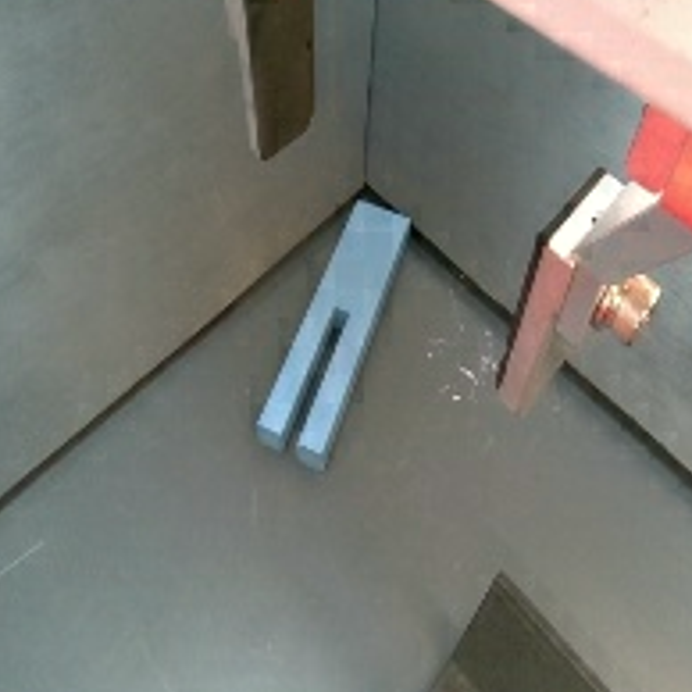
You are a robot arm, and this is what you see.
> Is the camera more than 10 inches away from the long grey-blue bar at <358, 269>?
Yes
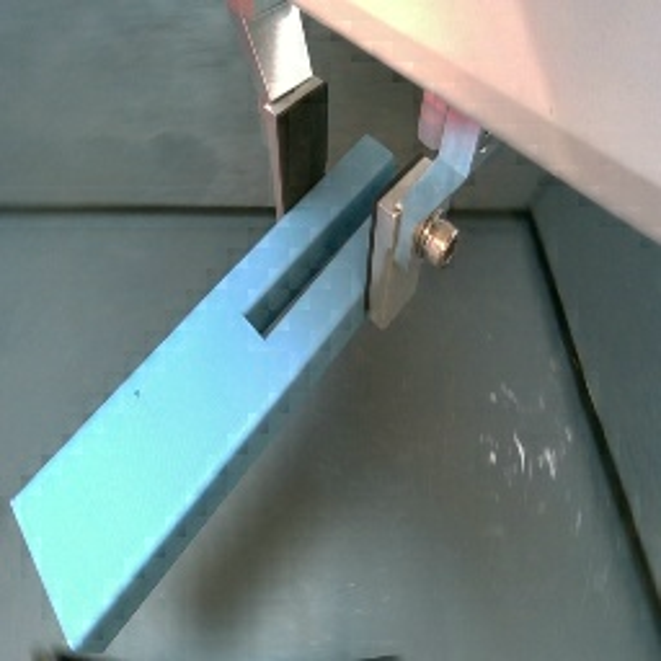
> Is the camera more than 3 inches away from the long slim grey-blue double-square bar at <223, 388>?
Yes
